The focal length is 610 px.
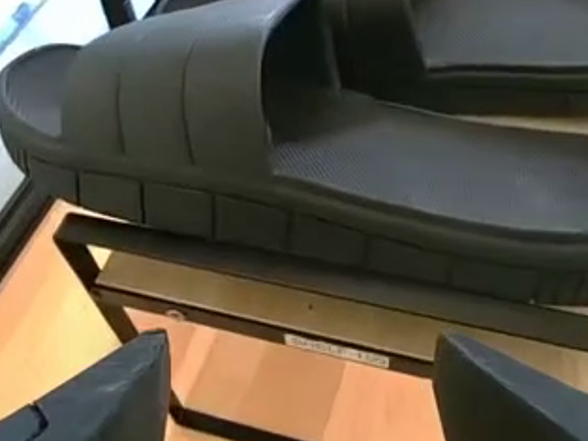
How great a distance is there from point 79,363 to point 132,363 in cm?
30.2

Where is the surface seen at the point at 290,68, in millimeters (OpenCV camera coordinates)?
(-2, -57, 235)

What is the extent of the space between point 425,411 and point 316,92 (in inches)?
7.46

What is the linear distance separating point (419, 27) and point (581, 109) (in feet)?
0.231

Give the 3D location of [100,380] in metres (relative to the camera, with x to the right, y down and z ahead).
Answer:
(-0.026, 0.021, 0.079)

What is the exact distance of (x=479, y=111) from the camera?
24.9 cm

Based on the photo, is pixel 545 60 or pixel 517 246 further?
pixel 545 60

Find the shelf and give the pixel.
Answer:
[399,316]

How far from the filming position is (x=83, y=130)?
18.5 centimetres

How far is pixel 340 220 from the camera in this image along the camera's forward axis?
173 mm

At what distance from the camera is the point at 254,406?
337mm

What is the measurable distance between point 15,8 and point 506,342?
2.393 meters

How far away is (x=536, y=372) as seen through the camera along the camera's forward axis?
0.089m

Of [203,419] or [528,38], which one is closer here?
[528,38]

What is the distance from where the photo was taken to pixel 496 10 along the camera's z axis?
263mm

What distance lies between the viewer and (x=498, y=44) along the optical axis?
24.9 centimetres

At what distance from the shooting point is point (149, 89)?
0.175 metres

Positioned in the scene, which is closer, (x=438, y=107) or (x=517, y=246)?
(x=517, y=246)
